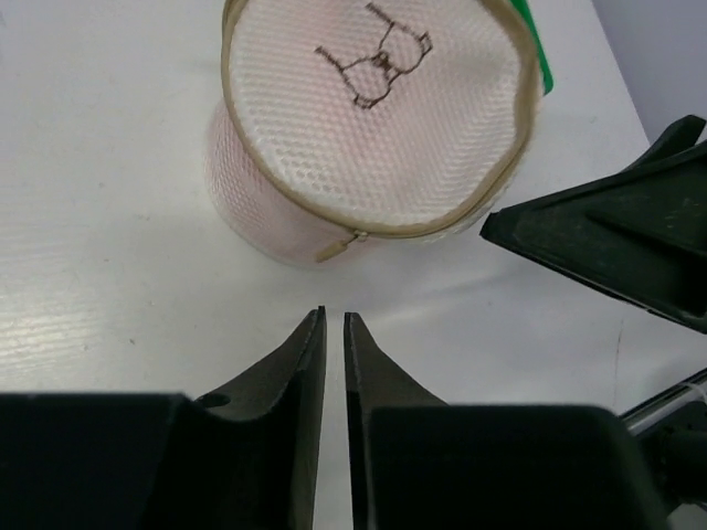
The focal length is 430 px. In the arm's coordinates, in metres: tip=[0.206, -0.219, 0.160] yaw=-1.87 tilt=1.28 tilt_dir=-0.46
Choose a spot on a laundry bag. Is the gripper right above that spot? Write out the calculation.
Laundry bag: at (371, 126)
Where the gripper would land: (229, 366)
Offset right in the image ≈ 0.026 m
Offset up in the image ≈ 0.103 m
Image right, in the arm's axes = (cos(yaw), sin(yaw)) = (cos(-1.87), sin(-1.87)) = (-0.295, -0.956)
Image up, in the arm's axes = (-sin(yaw), cos(yaw)) = (0.956, -0.295)
Move = offset right × image right + offset up × image up = 0.026 × (-0.295, -0.956) + 0.103 × (0.956, -0.295) = (0.091, -0.055) m
Goal = tip + move = (0.206, -0.219) + (0.091, -0.055) = (0.297, -0.274) m
Distance to move = √(0.091² + (-0.055)²) = 0.106 m
Lined up (within 0.02 m)? 0.106 ≥ 0.02, so no
